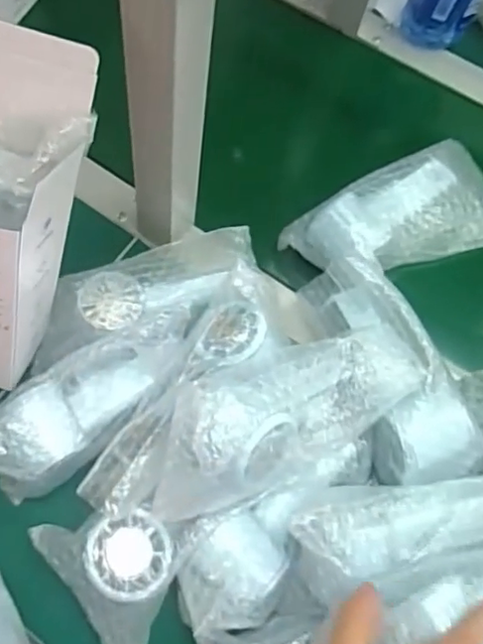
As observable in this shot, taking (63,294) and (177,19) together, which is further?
(63,294)

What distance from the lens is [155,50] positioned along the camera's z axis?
0.355 meters

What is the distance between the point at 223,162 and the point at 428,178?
1.194 feet

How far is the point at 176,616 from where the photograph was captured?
469 mm

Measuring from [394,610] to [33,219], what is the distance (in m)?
0.313

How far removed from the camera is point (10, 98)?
352 mm

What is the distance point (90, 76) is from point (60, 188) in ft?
0.230

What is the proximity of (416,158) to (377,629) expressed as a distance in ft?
1.330

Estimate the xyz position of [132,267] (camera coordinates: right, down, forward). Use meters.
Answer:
(-0.089, -0.045, 0.490)

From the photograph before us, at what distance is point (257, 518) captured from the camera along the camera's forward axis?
0.452 meters

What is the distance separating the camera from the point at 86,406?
0.452 m

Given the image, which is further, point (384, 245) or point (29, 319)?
point (384, 245)

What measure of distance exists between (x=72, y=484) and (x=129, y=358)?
10.8 cm

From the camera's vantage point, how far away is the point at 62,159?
0.349m

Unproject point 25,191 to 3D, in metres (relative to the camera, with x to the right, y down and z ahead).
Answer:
(-0.129, -0.078, 0.348)

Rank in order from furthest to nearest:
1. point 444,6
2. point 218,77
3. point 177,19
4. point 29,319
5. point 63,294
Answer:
point 218,77 → point 444,6 → point 63,294 → point 29,319 → point 177,19

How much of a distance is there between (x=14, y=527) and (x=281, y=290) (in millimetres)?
296

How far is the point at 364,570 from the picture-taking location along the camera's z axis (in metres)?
0.405

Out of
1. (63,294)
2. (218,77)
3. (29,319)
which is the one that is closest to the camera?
(29,319)

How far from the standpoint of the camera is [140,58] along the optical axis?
362 mm

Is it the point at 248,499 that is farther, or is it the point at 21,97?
the point at 248,499

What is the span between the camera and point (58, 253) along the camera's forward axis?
16.68 inches

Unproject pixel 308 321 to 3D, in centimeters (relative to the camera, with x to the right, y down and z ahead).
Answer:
(5.7, -0.2, 53.8)
